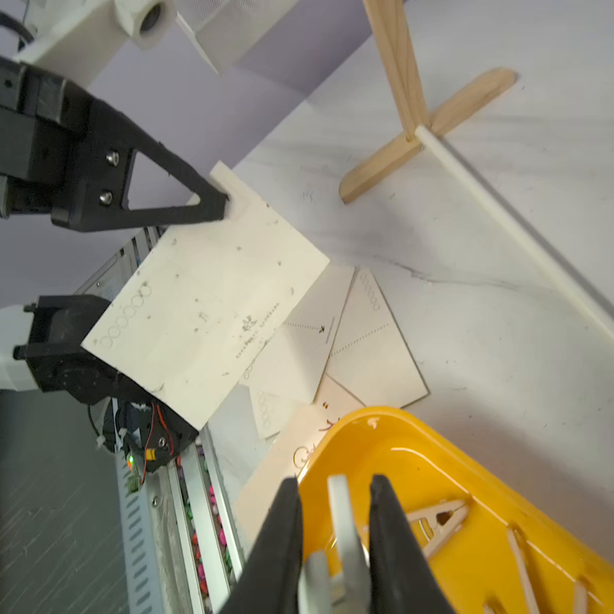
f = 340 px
Measured along its longest side, the held postcard at column 207, row 313 is about 14.3 cm.
Side to side, the width of the held postcard at column 207, row 313 is about 9.2 cm.
